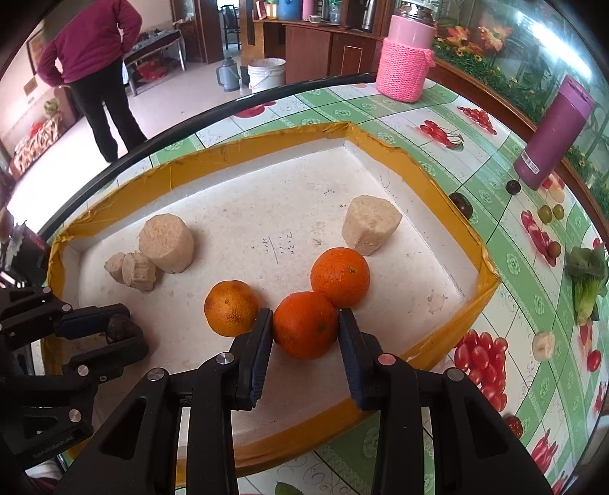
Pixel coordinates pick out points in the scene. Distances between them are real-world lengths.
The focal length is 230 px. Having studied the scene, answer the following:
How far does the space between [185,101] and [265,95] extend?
7.413 feet

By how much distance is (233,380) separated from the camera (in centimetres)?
7.1

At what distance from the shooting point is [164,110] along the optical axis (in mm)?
1688

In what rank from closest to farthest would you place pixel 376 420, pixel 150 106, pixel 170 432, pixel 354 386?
pixel 170 432 → pixel 354 386 → pixel 376 420 → pixel 150 106

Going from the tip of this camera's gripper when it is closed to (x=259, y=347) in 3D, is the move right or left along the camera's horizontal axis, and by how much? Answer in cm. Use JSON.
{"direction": "left", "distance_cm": 1.8}

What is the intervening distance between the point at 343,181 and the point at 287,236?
72 millimetres

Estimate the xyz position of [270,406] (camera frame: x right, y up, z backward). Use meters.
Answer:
(-0.018, -0.086, -0.112)

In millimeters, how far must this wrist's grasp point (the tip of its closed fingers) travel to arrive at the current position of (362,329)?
38

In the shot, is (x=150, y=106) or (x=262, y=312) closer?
(x=262, y=312)

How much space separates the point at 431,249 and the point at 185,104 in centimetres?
243.3

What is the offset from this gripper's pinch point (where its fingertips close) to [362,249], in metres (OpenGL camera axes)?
(0.038, 0.040, -0.022)

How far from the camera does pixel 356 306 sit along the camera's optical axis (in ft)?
0.470

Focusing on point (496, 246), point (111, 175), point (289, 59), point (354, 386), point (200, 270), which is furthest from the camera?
point (289, 59)

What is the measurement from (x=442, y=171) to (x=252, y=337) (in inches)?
9.68

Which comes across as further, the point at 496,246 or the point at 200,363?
the point at 496,246

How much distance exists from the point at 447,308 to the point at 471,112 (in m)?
0.434

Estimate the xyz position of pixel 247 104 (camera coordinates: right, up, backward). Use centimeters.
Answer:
(-7.0, 19.1, -25.0)

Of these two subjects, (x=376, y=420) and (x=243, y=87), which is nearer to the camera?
(x=376, y=420)

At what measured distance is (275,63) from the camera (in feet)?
4.620

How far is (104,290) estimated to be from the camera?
0.446ft

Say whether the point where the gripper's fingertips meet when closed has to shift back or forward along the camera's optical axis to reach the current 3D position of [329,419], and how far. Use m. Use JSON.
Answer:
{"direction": "back", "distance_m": 0.046}

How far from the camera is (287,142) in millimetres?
185

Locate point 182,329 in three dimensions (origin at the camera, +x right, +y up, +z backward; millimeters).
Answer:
(-77, -48, -131)

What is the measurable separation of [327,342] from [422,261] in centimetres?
10.0

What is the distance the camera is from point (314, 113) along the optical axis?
0.250 metres

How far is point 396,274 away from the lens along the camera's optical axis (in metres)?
0.154

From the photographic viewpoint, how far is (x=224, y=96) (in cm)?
174.0
